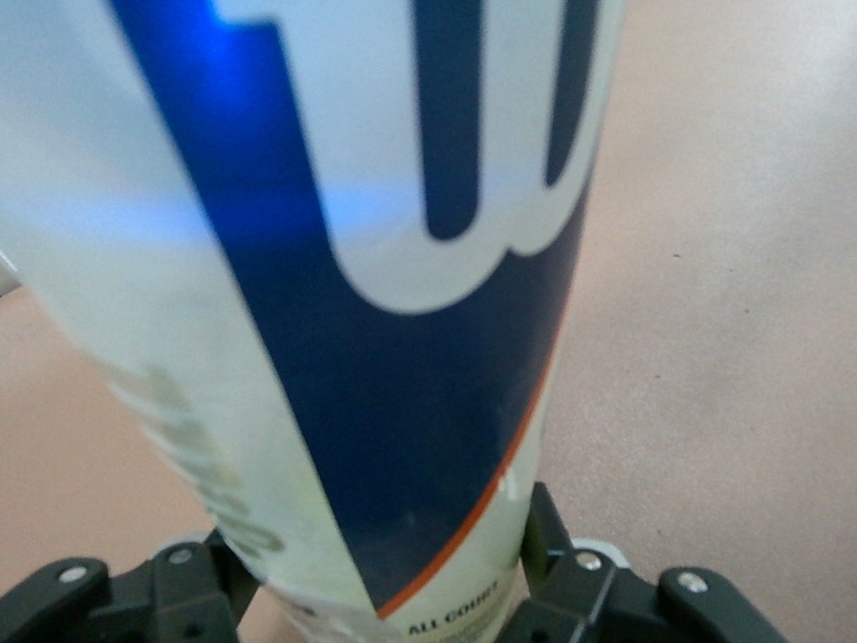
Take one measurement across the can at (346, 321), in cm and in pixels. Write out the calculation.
Real size ≈ 6.2 cm
Edge pixels: (59, 321), (560, 321)
Size in pixels = 560 - 59 = 501 px
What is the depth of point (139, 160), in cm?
4.4
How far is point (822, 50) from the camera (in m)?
0.439
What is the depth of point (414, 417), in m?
0.065
